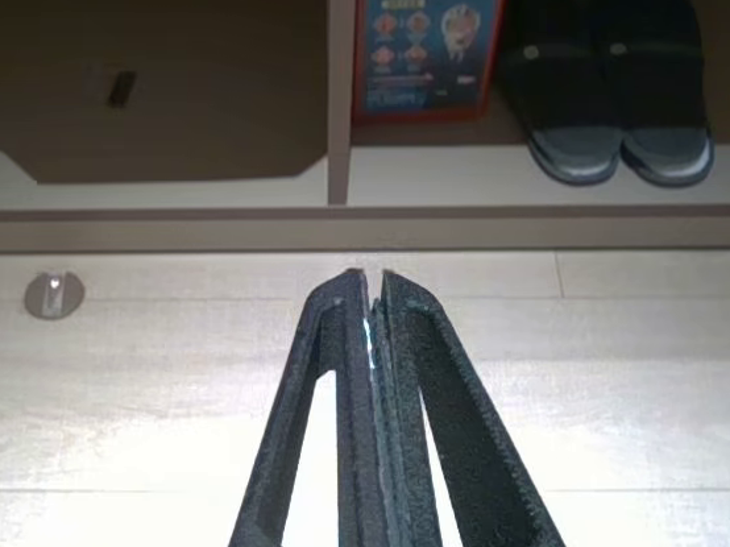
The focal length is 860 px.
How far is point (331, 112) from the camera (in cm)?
69.9
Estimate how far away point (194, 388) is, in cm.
79.6
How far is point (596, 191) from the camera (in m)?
0.81
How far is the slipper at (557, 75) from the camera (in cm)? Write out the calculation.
True size ≈ 9.6 cm
Opposite edges: (504, 94), (597, 62)
Size in the image = √((597 − 504)² + (94 − 62)²) = 98 px
Depth = focal length × true size ÷ size in the image = 860 × 9.6 ÷ 98 = 84.2 cm
